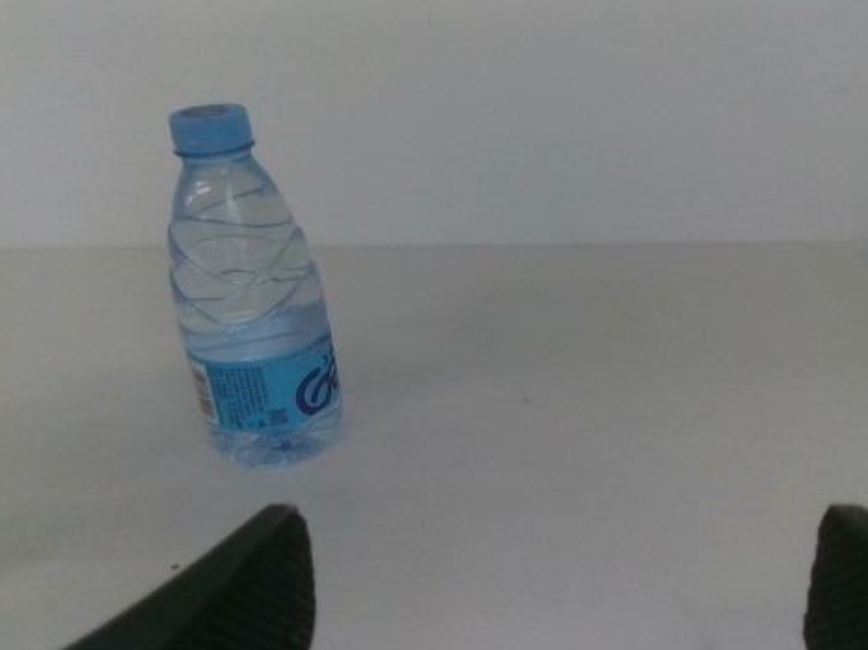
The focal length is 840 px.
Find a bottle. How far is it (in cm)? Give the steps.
Pixel: (252, 315)
Opposite edges: (207, 106), (284, 465)
Size in pixels = √((284 − 207)² + (465 − 106)²) = 367 px
Physical size ≈ 16.6 cm
Depth = focal length × physical size ÷ size in pixels = 840 × 16.6 ÷ 367 = 38.0 cm
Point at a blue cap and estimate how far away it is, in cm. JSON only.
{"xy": [211, 127], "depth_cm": 33.8}
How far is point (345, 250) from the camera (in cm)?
64.7
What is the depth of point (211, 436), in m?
0.43
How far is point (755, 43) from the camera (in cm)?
57.3
